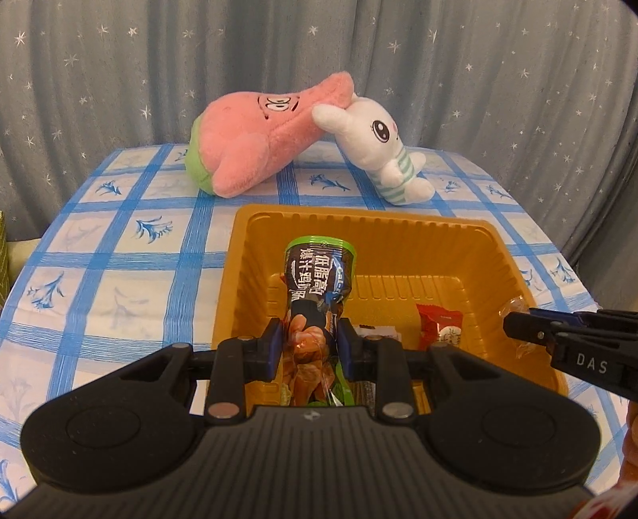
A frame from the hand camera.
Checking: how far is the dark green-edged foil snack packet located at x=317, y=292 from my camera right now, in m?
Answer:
Roughly 0.160 metres
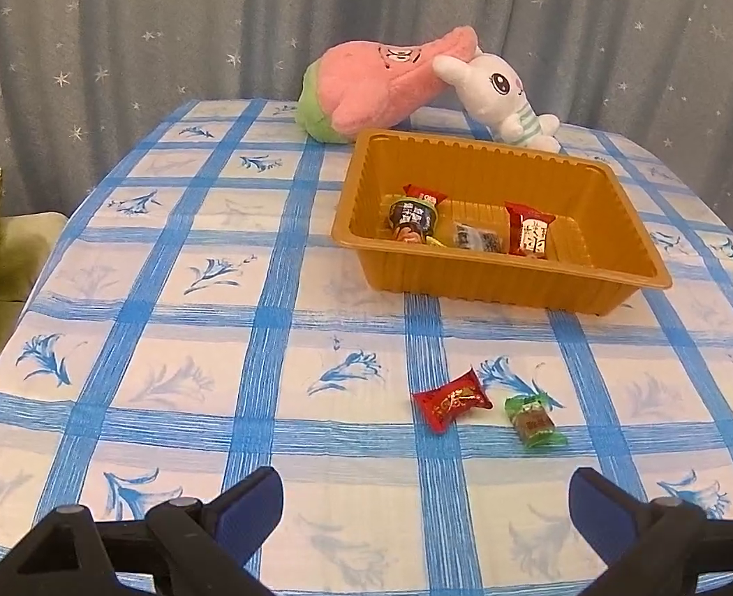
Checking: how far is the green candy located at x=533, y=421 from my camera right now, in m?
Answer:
Roughly 0.316 metres
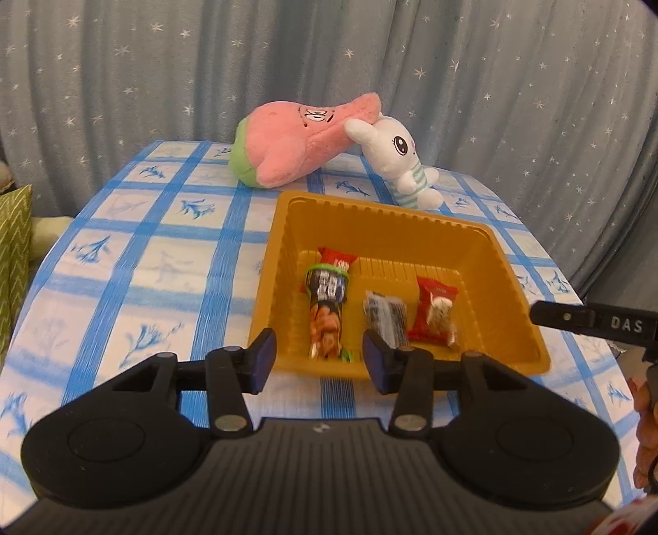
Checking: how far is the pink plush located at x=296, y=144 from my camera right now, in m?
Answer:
Roughly 0.406 metres
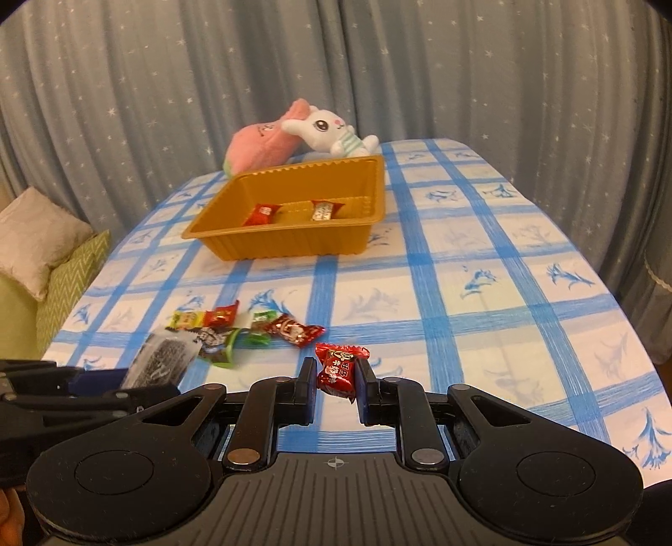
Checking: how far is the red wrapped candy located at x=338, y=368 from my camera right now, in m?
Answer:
Roughly 0.135 metres
